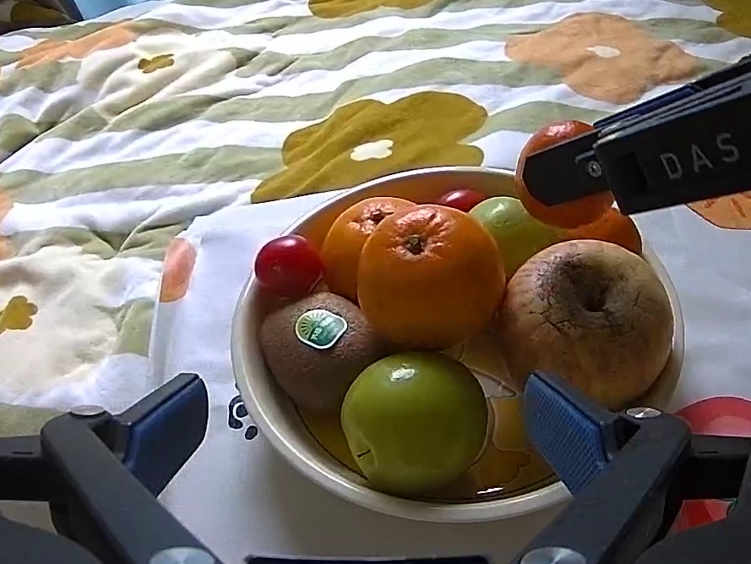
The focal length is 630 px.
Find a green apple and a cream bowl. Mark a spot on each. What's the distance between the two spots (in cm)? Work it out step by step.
Green apple: pixel (411, 431), depth: about 21.2 cm
Cream bowl: pixel (242, 331), depth: about 27.5 cm
Gap in the image plane: about 7.5 cm
Depth gap = 27.5 - 21.2 = 6.3 cm
Straight-line distance = sqrt(gap in the image plane^2 + depth gap^2) = sqrt(7.5^2 + 6.3^2) = 9.8 cm
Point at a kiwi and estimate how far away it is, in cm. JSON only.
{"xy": [316, 347], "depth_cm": 25.3}
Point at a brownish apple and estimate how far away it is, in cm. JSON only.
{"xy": [585, 320], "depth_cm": 22.0}
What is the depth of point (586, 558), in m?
0.061
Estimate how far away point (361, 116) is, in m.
0.799
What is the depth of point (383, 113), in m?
0.793
